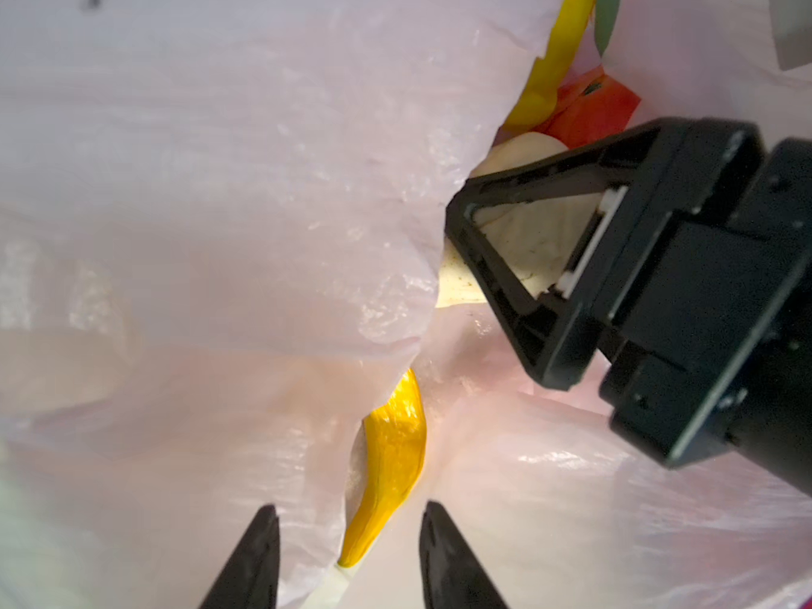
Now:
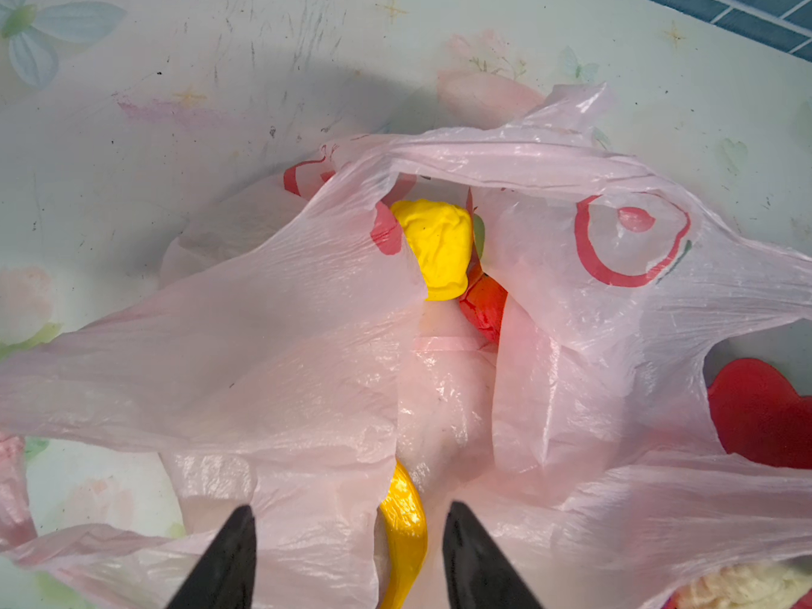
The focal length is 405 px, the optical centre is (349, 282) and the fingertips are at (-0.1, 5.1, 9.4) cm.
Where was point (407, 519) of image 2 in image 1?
[399, 413]
